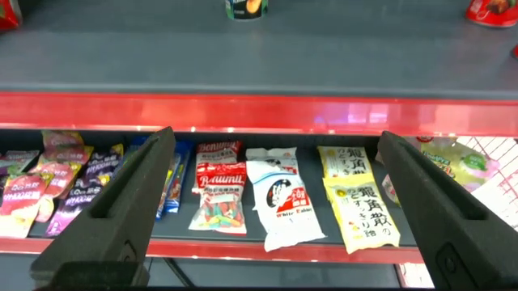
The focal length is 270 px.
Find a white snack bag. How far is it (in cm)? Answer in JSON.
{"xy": [285, 209], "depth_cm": 55.1}
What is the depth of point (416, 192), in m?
0.097
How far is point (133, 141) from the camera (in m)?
0.687
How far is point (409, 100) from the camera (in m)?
0.266
